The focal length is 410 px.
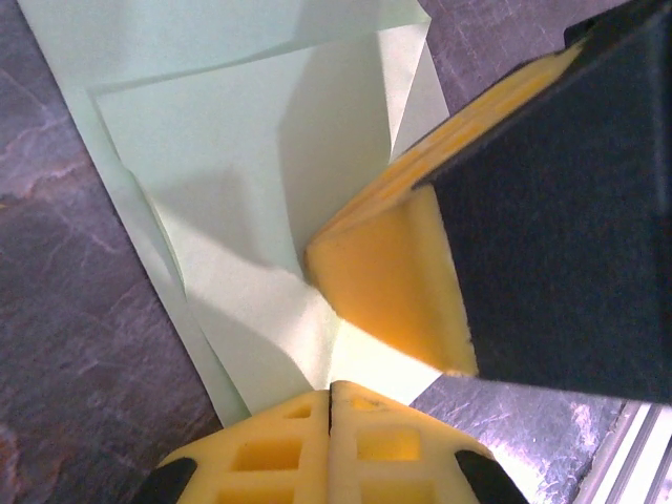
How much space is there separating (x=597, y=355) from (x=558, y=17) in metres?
0.170

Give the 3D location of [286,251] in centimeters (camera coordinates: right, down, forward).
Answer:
(-1.0, 0.0, 9.2)

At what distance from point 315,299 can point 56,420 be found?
53 mm

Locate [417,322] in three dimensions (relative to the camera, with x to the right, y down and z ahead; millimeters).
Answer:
(15, 12, 72)

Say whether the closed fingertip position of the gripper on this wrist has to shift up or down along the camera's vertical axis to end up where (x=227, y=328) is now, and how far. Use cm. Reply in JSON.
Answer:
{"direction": "up", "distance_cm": 2.0}

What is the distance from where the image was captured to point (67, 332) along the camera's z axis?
67 mm

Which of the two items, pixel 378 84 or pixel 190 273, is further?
pixel 378 84

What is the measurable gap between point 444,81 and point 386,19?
0.027m

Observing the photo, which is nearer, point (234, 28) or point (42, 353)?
point (42, 353)

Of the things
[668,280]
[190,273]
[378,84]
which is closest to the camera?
[668,280]

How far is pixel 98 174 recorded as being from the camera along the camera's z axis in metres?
0.071

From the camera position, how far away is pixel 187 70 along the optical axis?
0.081m

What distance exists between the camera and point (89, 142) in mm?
71

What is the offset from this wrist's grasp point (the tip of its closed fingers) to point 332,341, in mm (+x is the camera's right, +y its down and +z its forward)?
(-1, -14, 4)

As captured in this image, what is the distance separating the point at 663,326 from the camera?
6.1 centimetres

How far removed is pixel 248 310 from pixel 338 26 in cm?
7.4

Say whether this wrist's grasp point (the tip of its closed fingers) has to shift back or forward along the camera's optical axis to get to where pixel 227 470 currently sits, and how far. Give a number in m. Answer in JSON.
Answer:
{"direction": "back", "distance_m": 0.032}

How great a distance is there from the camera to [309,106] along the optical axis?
0.098m

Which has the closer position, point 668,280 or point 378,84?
point 668,280

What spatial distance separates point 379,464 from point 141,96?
0.075 meters

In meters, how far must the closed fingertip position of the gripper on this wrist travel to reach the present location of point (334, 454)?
0.031

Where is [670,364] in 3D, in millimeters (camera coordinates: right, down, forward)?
(52, 17, 63)

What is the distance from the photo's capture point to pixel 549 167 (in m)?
0.056

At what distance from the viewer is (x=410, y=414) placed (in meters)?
0.074

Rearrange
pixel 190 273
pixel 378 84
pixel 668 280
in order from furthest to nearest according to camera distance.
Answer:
pixel 378 84 > pixel 190 273 > pixel 668 280

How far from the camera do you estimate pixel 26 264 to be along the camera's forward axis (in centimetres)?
6.5

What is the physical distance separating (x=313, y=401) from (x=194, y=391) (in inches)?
0.90
